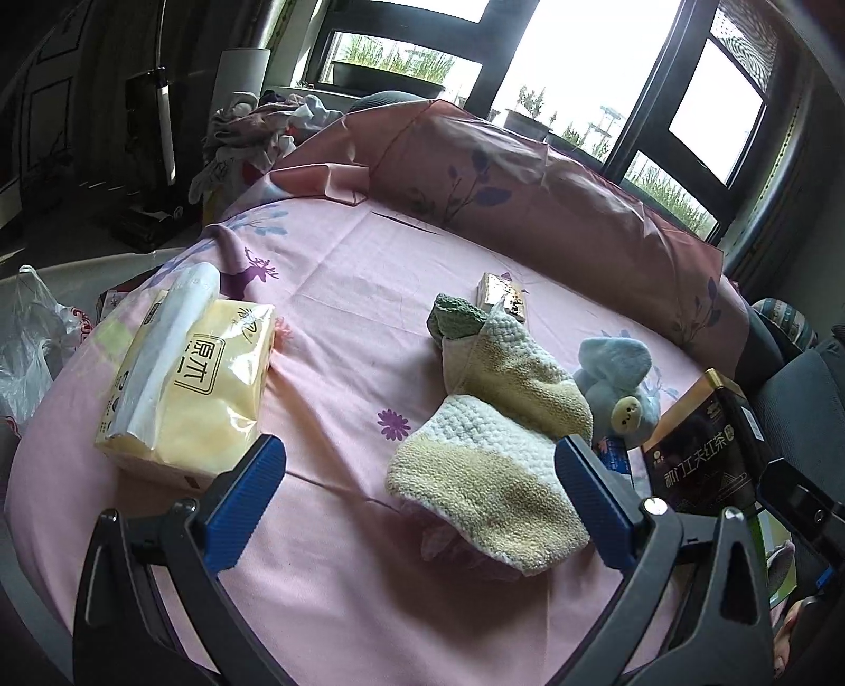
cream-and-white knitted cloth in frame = Y.
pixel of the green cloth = (456, 317)
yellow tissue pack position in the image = (185, 384)
